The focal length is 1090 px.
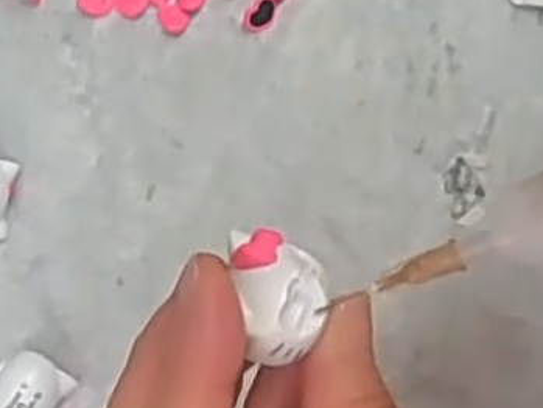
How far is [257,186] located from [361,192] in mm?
34

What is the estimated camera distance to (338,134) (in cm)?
35.9

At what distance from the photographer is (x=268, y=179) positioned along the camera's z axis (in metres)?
0.354

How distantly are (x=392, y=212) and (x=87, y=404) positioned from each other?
0.375 ft

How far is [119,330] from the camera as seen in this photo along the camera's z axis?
34.1 cm

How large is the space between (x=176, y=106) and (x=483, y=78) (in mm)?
103

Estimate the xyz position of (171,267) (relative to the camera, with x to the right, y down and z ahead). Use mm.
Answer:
(-32, 20, 348)

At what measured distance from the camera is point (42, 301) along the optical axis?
0.346 meters

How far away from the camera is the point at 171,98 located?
367 millimetres

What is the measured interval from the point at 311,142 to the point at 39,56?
0.098m

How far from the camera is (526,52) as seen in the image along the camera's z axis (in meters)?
0.369

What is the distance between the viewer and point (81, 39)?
1.235 ft

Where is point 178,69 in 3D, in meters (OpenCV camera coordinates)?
(-0.032, -0.045, 0.371)

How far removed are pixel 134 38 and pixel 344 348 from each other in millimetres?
190

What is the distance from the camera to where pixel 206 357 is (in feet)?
0.651

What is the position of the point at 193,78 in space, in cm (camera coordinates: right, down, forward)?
(-2.6, -4.2, 36.9)

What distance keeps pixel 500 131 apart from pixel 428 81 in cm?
2.9

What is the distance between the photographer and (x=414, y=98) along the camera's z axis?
14.38 inches
